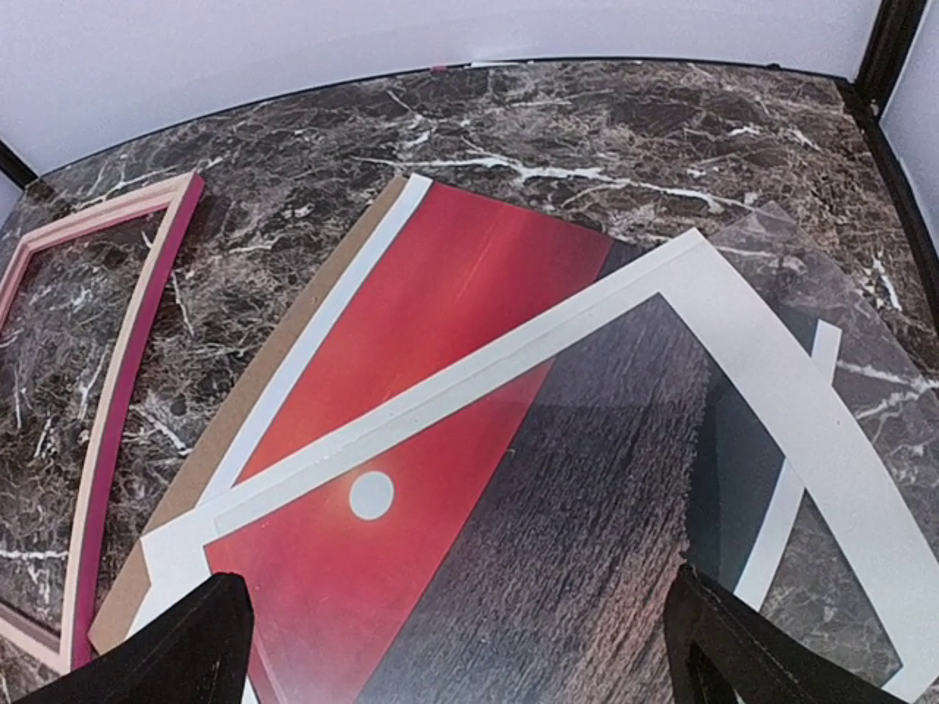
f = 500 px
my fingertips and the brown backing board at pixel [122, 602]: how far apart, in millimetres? 302 mm.
